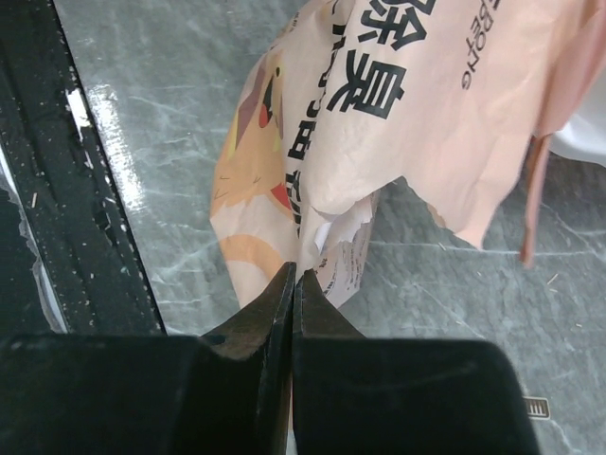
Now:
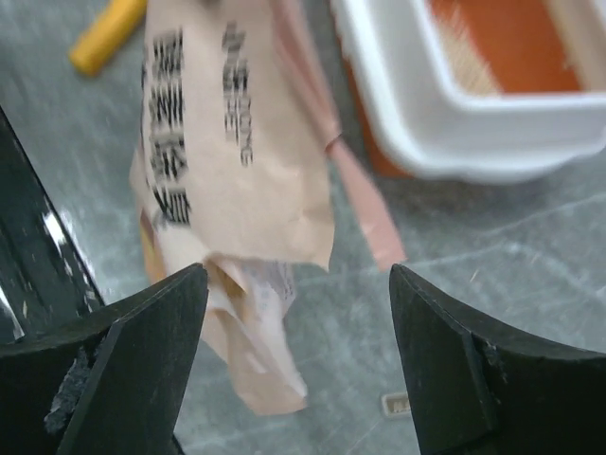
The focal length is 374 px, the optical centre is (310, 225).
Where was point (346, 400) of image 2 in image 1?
hidden
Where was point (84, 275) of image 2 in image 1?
[107, 176]
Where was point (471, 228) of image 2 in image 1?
[567, 223]
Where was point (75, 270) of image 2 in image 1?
[96, 167]
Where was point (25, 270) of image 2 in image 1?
[38, 153]
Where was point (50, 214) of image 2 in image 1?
[75, 91]
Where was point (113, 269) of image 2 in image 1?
[141, 175]
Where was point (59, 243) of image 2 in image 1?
[81, 128]
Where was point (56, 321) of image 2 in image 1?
[68, 222]
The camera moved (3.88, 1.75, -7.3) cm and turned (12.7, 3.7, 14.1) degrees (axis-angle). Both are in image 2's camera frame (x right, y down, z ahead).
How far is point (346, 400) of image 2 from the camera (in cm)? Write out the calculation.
Same point in image 1: hidden, so can't triangulate
Estimated depth ~ 36.7 cm
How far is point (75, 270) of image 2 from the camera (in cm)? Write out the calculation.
Same point in image 1: (96, 167)
Lens distortion: small
Without the rotation = (96, 167) rotated by (-12.7, -3.7, -14.1) degrees = (64, 308)
Disparity in y = 308 - 270 = 38 px
Pixels from centre = 308 - 225 = 83 px
Depth = (focal length * move down - pixels from centre * move ahead) / disparity = (374 * 1.75 - 83 * (-7.3)) / 38 = (654.5 - (-605.9)) / 38 = 1260.4 / 38 = 33.2 cm
